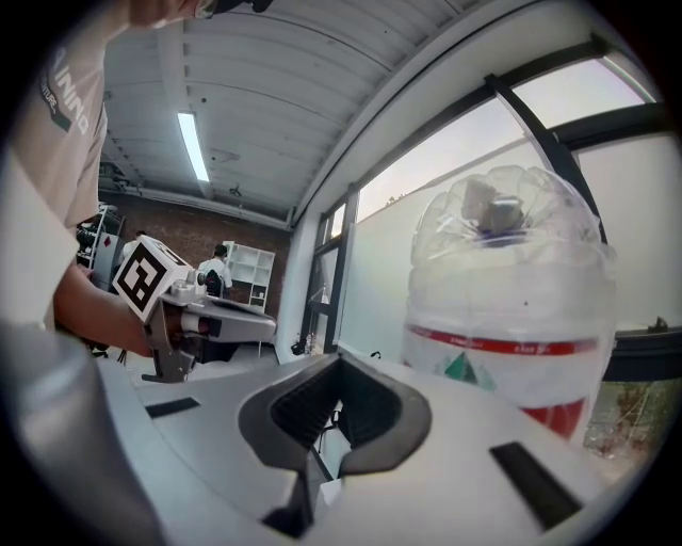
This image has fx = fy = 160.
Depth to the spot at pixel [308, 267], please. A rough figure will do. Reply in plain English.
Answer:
The camera is 8 ft from the spot at pixel [308, 267].
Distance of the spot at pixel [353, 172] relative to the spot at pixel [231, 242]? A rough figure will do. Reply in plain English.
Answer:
Around 8 ft.
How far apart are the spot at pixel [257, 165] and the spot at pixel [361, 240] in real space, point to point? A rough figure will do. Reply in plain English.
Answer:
Estimated: 6 ft.
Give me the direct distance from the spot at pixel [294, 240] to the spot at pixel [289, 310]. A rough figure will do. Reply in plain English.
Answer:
About 5 ft, straight-line.
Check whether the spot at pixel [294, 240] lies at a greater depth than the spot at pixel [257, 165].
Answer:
Yes.
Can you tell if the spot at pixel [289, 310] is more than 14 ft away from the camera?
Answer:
No.
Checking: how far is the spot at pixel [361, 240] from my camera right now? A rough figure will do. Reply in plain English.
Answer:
5 ft or so.
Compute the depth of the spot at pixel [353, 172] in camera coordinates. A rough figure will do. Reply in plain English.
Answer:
It's 5 ft away.
